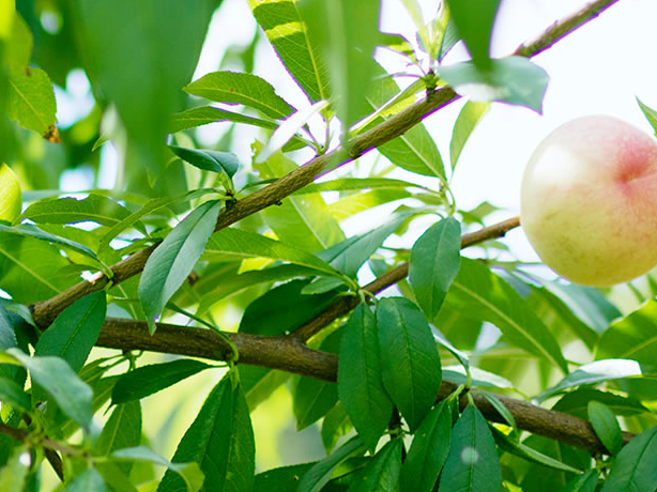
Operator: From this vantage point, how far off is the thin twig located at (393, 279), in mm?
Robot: Estimated at 705 mm.
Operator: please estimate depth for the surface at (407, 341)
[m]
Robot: Approximately 0.639 m.
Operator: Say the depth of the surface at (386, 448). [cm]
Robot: I'd say 64.8 cm.
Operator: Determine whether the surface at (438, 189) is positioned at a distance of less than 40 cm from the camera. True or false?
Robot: false
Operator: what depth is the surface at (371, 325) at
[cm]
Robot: Looks like 64.8 cm.
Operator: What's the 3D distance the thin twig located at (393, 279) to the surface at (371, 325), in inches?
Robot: Estimated: 2.5 in.
